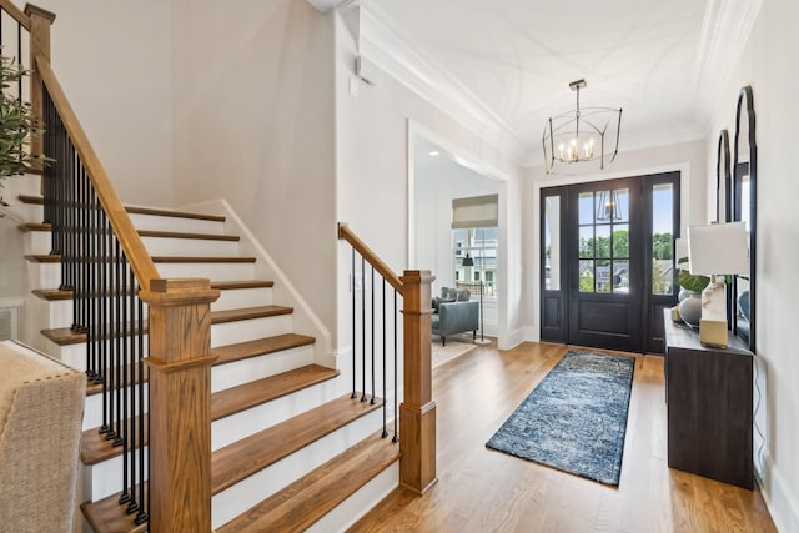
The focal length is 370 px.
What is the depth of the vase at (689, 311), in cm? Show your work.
Endpoints: (691, 291), (691, 326)
Actual size ≈ 25.9 cm
Apparent size = 326 - 291 = 35 px
Distance = focal length × actual size / apparent size = 370 × 25.9 / 35 = 273.8 cm
